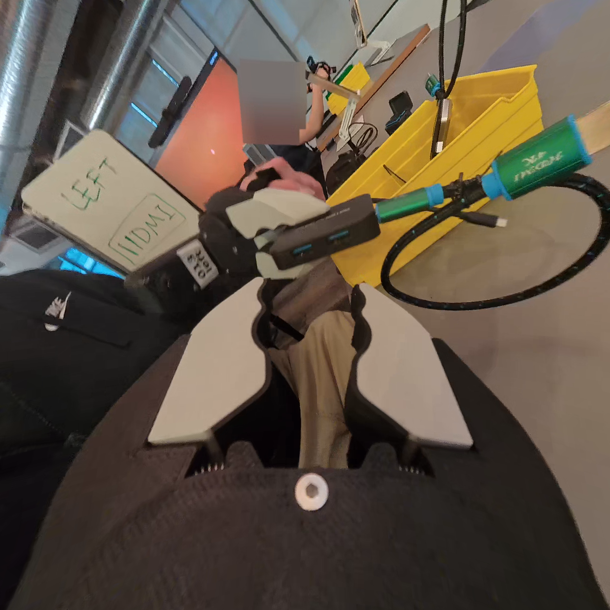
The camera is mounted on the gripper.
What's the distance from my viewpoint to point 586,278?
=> About 21.8 centimeters
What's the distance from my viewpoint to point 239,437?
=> About 6.7 centimeters
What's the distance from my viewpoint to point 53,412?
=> About 26.4 centimeters
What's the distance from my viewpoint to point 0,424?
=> About 23.8 centimeters
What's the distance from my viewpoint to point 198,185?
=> About 362.5 centimeters
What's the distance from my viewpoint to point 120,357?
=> About 32.3 centimeters
